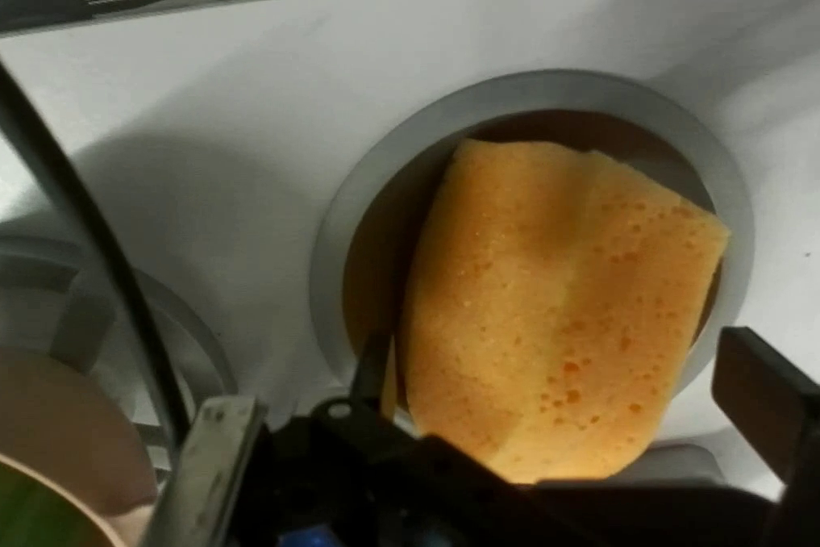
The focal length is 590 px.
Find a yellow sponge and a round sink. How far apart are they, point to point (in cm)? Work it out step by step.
Yellow sponge: pixel (559, 306), depth ≈ 18.0 cm
Round sink: pixel (730, 185), depth ≈ 20.3 cm
Difference in the image plane ≈ 7.5 cm
Depth difference = 20.3 − 18.0 = 2.3 cm
Distance = √(difference in the image plane² + depth difference²) = √(7.5² + 2.3²) = 7.8 cm
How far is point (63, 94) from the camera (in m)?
0.178
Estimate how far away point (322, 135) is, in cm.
18.9
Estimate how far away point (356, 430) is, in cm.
10.9
